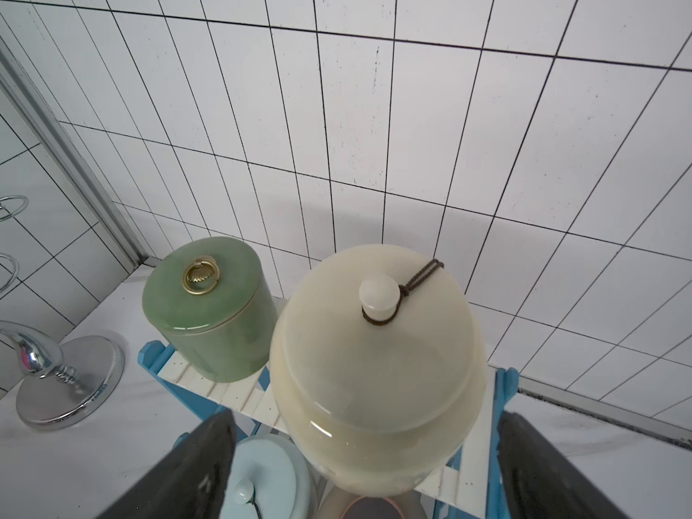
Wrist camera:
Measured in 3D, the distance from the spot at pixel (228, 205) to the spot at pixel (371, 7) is 0.373 metres.
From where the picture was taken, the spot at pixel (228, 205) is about 0.544 metres away.
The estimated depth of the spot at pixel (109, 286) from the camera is 0.762 metres.
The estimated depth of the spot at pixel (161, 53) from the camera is 0.392 metres.
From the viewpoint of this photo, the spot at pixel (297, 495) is 0.341 metres away.
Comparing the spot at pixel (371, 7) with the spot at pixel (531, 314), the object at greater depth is the spot at pixel (531, 314).
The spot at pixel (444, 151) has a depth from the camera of 0.331 metres.
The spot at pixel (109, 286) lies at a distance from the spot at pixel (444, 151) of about 0.804 metres.
